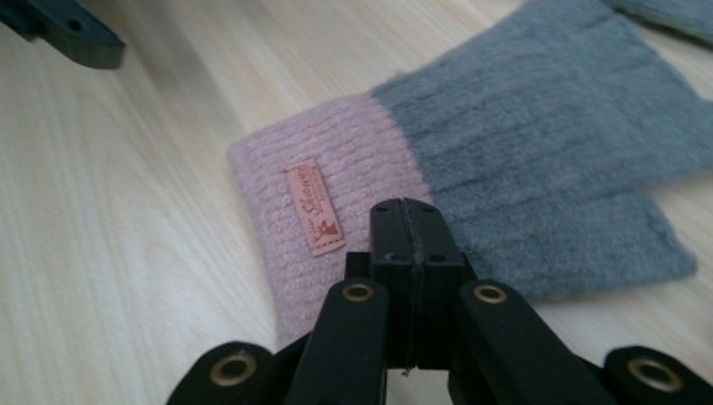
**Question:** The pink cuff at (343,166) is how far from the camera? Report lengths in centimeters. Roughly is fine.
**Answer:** Around 12 cm

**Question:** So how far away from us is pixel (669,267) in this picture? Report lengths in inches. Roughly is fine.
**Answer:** Around 4 in

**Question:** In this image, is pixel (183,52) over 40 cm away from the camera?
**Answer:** No

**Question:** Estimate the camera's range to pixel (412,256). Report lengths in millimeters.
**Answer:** Around 76 mm

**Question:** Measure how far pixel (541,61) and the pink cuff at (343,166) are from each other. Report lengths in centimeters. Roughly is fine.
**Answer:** Around 8 cm

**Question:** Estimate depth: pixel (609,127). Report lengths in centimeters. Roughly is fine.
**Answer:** Around 13 cm

